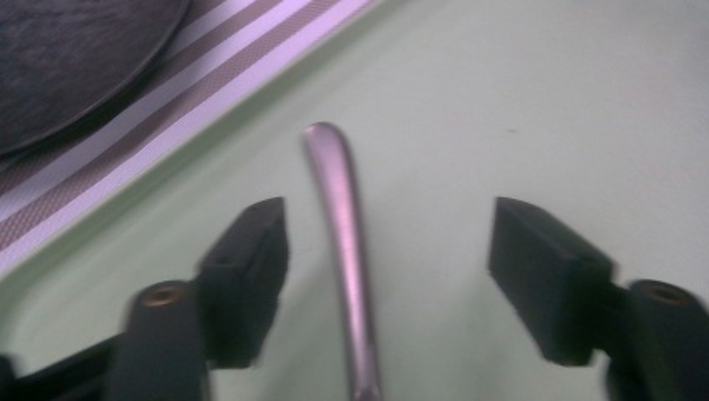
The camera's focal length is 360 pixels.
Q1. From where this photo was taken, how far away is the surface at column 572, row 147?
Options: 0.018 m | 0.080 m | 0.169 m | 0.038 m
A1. 0.169 m

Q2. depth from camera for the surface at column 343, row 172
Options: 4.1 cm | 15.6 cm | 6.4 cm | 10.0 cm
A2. 15.6 cm

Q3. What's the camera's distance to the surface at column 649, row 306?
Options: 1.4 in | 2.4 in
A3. 2.4 in

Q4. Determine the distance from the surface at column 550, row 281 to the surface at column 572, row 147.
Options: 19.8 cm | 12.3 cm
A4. 12.3 cm

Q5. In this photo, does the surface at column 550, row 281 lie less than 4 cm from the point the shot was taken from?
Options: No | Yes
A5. No

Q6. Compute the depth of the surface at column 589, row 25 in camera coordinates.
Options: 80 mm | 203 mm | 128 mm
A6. 203 mm

